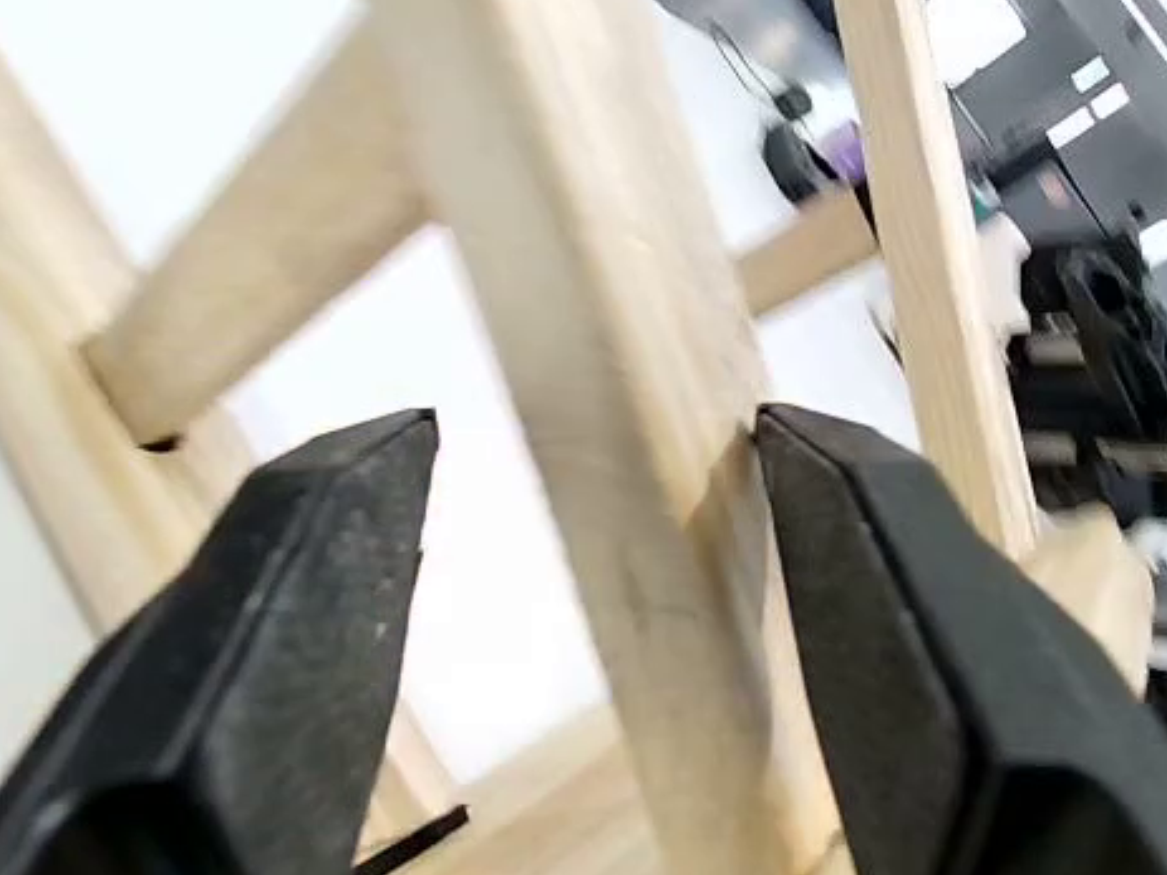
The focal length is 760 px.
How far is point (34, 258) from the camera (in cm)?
17.0
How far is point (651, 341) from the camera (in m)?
0.090
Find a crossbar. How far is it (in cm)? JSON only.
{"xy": [248, 281], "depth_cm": 13.6}
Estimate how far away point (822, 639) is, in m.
0.073
